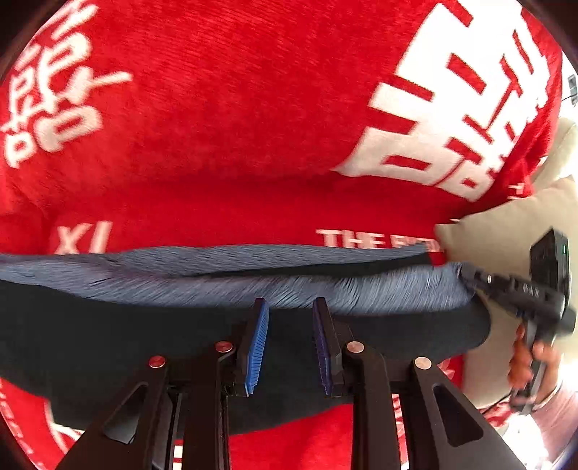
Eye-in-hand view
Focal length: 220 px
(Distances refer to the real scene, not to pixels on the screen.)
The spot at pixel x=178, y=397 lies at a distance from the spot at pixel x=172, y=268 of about 5.4 inches.
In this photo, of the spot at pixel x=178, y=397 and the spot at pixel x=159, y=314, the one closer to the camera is the spot at pixel x=178, y=397.
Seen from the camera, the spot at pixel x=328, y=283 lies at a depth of 8.0 inches.
